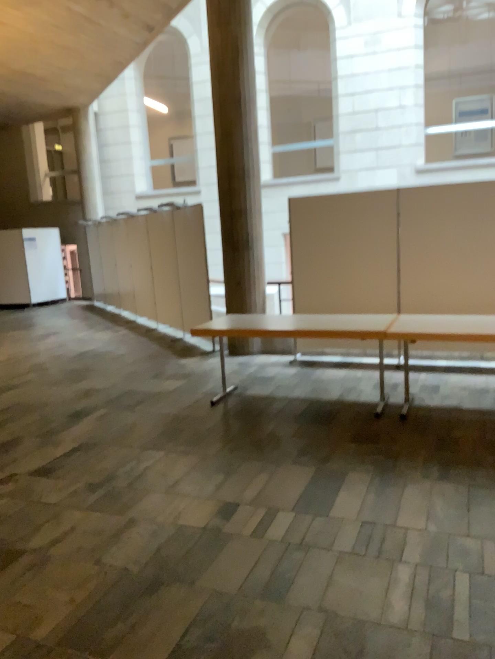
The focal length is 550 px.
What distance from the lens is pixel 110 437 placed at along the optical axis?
4.31 metres

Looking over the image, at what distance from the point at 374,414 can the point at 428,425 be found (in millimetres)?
460

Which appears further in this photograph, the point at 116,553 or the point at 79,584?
the point at 116,553

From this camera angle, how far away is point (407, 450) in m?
3.78

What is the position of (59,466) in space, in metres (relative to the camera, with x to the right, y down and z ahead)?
(-1.31, 0.96, 3.83)

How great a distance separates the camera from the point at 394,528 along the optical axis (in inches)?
112

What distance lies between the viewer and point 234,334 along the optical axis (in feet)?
15.6

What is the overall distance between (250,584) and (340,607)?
1.34ft

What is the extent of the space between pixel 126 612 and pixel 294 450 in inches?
72.3

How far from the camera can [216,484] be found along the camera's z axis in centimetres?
344

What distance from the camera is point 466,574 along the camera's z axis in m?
2.44

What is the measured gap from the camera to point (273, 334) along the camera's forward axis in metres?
4.66

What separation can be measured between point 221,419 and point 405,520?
2.02 metres

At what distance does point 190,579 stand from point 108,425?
7.63 ft

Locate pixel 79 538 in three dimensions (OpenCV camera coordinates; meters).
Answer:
(-0.88, 1.10, 2.90)

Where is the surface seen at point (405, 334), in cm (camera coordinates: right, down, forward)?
(122, 6, 432)

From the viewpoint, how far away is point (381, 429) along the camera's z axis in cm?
418

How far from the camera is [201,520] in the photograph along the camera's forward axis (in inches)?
119

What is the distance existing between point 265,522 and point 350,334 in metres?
1.95
